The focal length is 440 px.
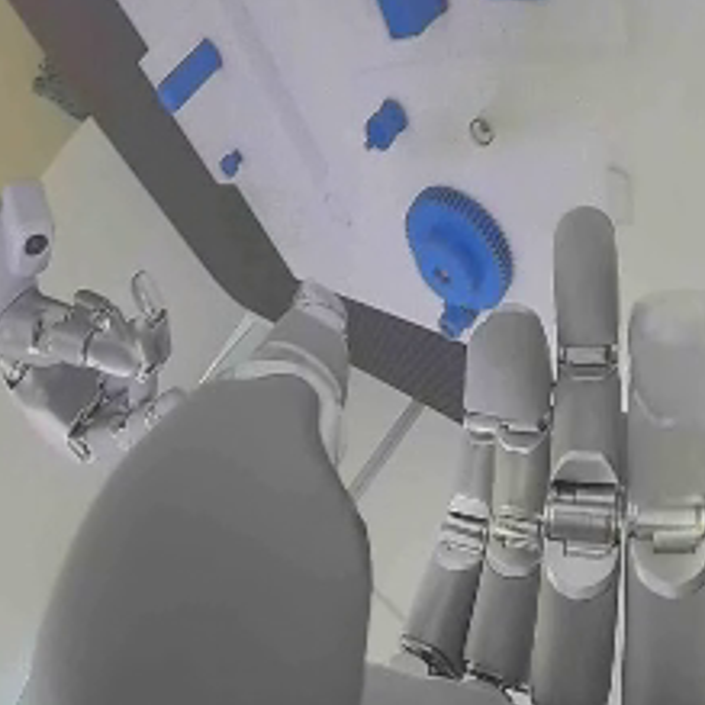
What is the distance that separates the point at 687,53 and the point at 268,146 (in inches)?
9.09

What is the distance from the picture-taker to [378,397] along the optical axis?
1380mm

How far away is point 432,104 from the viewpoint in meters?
0.171

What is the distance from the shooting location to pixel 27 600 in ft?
3.356

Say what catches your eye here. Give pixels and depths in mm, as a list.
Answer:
- gear (461, 246): 200 mm

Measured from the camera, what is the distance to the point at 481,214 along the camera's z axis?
190mm

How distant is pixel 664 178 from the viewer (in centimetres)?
11.8

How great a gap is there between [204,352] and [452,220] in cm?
114.8

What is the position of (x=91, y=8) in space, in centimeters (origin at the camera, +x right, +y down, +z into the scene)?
(-23.9, -25.9, 32.7)

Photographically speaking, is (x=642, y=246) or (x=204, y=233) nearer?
(x=642, y=246)

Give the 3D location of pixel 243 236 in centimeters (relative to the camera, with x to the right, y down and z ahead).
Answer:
(-12.2, -10.5, 48.1)

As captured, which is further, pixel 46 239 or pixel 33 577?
pixel 33 577

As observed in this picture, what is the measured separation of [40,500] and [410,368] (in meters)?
1.133

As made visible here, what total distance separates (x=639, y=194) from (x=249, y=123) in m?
0.221

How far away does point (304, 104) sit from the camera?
8.99 inches

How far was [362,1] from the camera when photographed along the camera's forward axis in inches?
6.03

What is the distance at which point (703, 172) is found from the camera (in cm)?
10.6

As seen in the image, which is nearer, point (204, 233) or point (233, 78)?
point (233, 78)
